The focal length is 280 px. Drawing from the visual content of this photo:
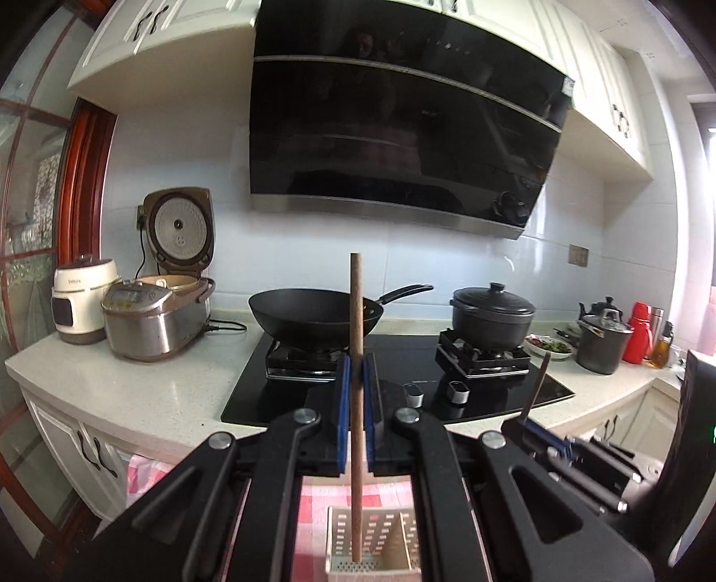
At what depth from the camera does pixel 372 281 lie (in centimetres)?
92.7

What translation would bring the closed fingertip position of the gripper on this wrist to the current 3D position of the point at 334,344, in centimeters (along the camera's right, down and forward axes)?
(-4.6, 6.6, 42.9)

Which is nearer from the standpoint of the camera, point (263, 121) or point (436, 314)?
point (263, 121)

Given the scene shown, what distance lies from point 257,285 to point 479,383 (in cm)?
73.0

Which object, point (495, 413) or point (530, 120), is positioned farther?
point (530, 120)

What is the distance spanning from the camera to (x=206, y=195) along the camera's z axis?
66.1cm

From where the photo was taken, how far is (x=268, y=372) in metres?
0.550

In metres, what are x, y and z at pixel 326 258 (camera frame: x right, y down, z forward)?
(-0.100, -0.117, 0.891)

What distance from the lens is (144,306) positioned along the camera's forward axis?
474mm

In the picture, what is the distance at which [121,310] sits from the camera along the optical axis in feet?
1.481

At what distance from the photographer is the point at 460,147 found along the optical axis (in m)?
0.643

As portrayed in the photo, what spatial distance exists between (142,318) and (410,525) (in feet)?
2.049

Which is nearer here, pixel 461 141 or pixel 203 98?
pixel 461 141

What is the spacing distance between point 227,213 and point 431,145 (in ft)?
2.172

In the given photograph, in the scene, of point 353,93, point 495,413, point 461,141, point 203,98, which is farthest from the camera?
point 203,98

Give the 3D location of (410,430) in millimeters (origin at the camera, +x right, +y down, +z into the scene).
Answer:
(15, 38, 71)

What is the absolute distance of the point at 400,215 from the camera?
2.607 ft

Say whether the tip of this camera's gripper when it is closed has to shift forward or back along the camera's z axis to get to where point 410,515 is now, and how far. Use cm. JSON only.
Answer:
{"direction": "forward", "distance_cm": 9.3}

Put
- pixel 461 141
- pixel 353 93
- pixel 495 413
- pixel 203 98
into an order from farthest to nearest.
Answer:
pixel 203 98 → pixel 461 141 → pixel 353 93 → pixel 495 413

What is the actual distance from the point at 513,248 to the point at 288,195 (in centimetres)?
86.3

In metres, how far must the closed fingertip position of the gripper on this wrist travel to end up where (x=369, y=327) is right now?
0.445

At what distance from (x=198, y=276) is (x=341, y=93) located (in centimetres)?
67.1

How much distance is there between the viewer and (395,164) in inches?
26.78

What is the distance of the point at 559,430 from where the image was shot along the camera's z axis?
0.422 metres

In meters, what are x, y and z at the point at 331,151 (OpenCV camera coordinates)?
(-0.066, -0.369, 0.647)

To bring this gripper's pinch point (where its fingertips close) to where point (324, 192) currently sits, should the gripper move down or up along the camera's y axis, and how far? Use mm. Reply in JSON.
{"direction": "up", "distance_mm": 317}

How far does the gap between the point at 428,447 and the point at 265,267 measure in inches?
34.61
